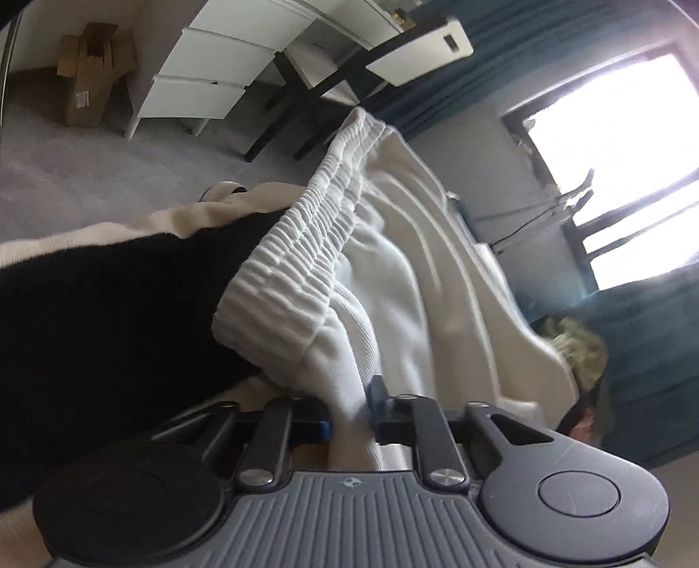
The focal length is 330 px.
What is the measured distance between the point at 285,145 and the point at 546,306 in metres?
1.58

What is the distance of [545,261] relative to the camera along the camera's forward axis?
1.52m

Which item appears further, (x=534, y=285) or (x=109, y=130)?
(x=534, y=285)

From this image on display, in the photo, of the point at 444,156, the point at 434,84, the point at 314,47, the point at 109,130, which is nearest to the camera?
the point at 109,130

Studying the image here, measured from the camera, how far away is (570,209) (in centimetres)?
130.0

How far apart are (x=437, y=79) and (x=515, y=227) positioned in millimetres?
876

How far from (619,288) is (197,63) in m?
2.01

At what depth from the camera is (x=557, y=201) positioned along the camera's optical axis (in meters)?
1.23

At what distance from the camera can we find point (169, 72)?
671 mm

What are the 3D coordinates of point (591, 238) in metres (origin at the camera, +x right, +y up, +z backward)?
(1.349, 0.372, -1.454)

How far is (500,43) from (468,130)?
553 mm

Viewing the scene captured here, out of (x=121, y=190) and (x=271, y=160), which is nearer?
(x=121, y=190)

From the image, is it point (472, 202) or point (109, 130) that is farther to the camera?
point (472, 202)

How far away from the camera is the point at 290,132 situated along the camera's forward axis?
1553 mm

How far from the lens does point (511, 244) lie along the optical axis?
1553mm

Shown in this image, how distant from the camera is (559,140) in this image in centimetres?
138.0

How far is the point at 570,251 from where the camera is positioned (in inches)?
57.11

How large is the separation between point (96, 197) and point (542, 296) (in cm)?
199.7

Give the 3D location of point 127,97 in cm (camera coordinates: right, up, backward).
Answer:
(-86.5, 80.0, -85.0)

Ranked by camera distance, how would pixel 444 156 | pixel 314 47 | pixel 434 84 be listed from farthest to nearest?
1. pixel 444 156
2. pixel 434 84
3. pixel 314 47

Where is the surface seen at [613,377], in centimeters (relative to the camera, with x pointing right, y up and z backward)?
(148.9, -41.6, -138.4)

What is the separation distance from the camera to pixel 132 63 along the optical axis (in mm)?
663

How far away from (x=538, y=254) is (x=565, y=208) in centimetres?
30.5
